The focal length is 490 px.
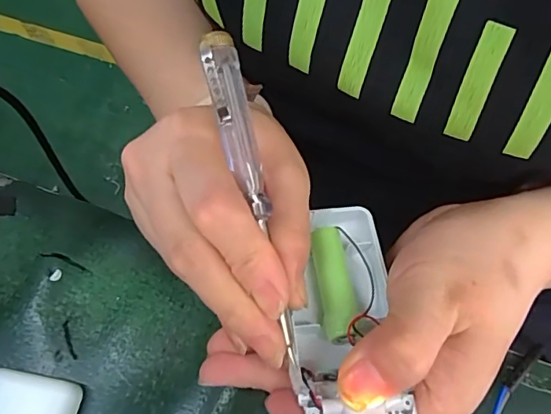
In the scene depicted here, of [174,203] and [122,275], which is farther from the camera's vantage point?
[122,275]

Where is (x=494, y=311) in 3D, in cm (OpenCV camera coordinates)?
(8.2, 3.9, 18.3)

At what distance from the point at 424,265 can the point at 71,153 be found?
1091 mm

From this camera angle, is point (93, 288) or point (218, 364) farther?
point (93, 288)

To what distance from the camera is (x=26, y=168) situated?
104.6 cm

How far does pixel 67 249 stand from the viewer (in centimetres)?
25.7

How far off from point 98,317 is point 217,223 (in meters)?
0.117

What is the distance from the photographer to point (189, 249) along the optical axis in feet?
0.586

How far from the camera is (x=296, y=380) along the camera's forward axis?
184 millimetres

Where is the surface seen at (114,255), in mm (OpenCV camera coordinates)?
(-86, 26, 261)

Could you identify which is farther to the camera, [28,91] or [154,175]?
[28,91]

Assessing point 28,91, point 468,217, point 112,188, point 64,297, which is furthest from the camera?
point 28,91

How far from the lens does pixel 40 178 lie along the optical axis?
3.498 ft

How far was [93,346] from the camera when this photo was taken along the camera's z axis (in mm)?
241

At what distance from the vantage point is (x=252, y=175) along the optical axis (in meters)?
0.188

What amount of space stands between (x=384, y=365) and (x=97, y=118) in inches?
44.21

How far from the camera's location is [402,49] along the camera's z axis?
0.675ft

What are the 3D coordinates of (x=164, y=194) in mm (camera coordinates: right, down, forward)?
(-42, -5, 186)

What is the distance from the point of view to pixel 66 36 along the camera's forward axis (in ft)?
4.192

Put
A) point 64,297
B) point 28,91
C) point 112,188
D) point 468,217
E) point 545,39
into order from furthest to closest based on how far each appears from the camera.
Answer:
point 28,91 → point 112,188 → point 64,297 → point 468,217 → point 545,39

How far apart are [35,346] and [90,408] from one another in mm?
41

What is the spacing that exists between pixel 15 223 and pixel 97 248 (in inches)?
2.07

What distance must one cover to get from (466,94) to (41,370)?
229mm
